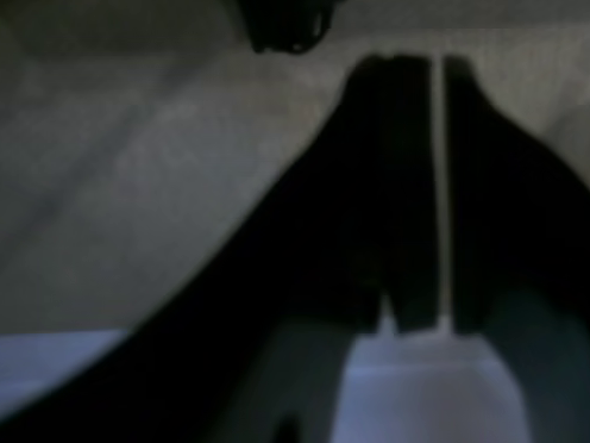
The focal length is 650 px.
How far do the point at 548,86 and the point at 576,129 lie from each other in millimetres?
87

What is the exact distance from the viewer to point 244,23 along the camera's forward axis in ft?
2.288

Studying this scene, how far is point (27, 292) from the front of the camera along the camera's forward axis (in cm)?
117.0

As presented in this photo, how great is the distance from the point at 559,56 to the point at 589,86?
0.200 feet

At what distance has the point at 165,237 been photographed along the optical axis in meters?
1.018

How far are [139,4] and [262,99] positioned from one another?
0.548ft

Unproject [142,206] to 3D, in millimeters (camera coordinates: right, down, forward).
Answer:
(-201, -24, 965)

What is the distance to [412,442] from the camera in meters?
1.138

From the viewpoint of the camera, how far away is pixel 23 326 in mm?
1260

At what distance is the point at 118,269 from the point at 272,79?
473 mm

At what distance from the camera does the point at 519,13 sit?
647mm

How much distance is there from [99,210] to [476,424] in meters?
0.699

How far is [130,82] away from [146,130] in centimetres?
7.5

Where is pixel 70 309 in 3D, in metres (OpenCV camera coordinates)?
(-0.357, 0.139, 1.202)

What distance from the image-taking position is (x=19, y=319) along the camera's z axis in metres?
1.244

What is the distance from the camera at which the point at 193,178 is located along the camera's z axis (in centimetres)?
90.4

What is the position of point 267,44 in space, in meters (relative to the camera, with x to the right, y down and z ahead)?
(-0.027, -0.183, 0.682)

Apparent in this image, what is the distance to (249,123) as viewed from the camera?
81.6 centimetres
